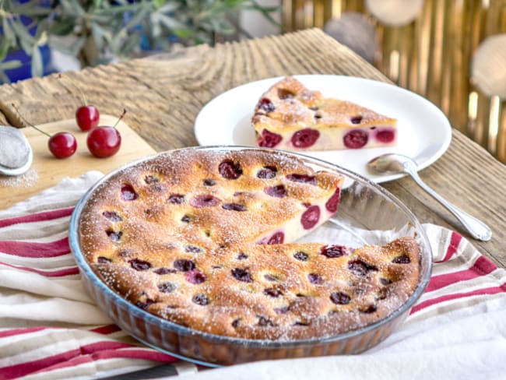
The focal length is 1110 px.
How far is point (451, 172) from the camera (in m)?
1.03
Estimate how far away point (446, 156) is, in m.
1.06
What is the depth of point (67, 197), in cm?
95.1
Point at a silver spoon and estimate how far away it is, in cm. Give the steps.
Location: (412, 170)
Endpoints: (381, 155), (491, 236)
Apparent span = sqrt((491 - 381)^2 + (236 - 155)^2) = 137 px
Physical span ≈ 12.4 cm
Depth = focal length * physical span / apparent span = 1110 * 12.4 / 137 = 100.5 cm
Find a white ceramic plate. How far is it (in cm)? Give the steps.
Location: (363, 92)
Endpoints: (199, 113), (449, 127)
Apparent span = sqrt((449 - 199)^2 + (127 - 113)^2) = 250 px
Physical span ≈ 25.2 cm
Depth = focal length * physical span / apparent span = 1110 * 25.2 / 250 = 111.9 cm
